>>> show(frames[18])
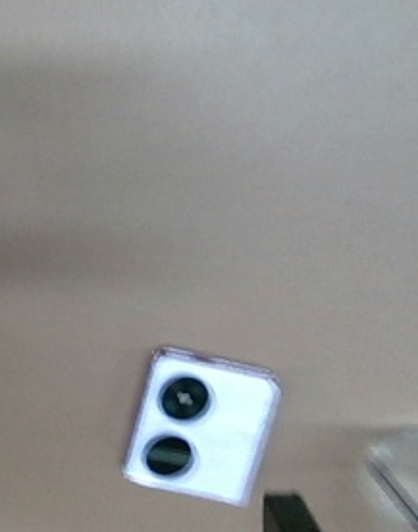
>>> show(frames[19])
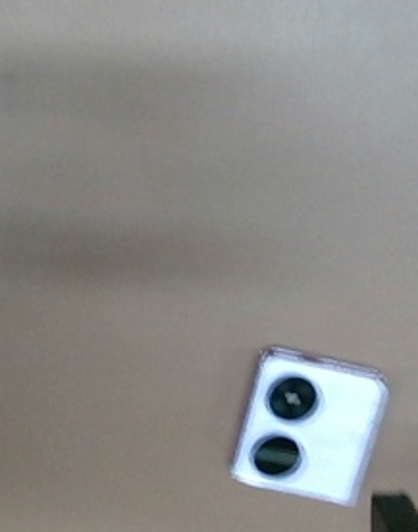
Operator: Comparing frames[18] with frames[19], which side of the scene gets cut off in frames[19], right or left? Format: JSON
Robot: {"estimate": "right"}
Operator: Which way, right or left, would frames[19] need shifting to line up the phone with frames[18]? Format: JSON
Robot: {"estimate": "left"}
